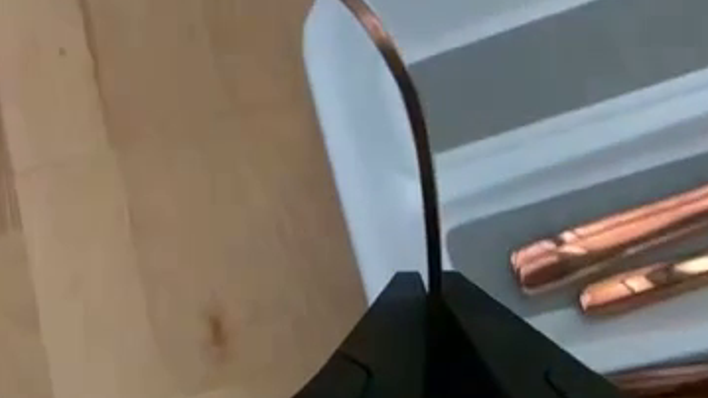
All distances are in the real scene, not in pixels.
* **the point at (338,93) distance from the point at (34,30):** 15.1 centimetres
* **the point at (667,125) camera range:** 18.6 centimetres
* **range to the point at (42,48):** 25.2 centimetres
